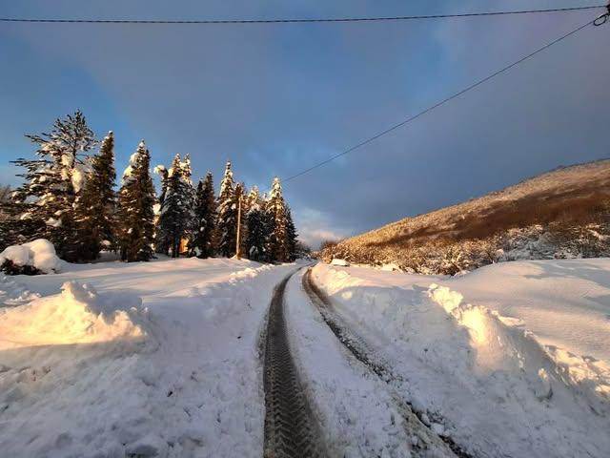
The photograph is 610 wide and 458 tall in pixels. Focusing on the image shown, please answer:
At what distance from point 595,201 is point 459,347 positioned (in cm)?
3409

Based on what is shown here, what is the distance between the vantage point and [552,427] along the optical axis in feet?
13.0

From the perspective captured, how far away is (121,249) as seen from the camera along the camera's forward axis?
3125 cm

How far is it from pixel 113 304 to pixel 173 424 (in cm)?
294

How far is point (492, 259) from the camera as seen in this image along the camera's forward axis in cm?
2450

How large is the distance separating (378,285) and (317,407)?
967 cm

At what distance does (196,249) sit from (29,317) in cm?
3810

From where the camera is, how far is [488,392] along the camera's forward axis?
486 cm

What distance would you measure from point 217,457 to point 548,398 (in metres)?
4.80

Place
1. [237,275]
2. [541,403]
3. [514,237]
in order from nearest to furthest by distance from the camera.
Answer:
[541,403] → [237,275] → [514,237]

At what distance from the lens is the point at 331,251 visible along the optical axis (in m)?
65.4

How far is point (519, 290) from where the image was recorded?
9727 mm

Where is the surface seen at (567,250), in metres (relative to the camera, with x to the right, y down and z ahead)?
(19.37, 1.58, 21.72)

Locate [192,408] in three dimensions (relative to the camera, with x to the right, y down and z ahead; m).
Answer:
(-1.62, 2.58, 4.23)

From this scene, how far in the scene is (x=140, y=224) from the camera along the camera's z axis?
31.3m

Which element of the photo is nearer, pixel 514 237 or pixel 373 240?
pixel 514 237

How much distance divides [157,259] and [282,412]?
1446 inches

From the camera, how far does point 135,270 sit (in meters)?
21.7

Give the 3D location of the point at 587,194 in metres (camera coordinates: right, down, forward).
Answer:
(32.01, -3.94, 33.34)

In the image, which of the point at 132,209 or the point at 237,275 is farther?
the point at 132,209

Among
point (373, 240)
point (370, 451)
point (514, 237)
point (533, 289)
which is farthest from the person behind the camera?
point (373, 240)

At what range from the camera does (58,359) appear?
4438 millimetres

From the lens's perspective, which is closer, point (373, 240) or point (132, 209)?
point (132, 209)
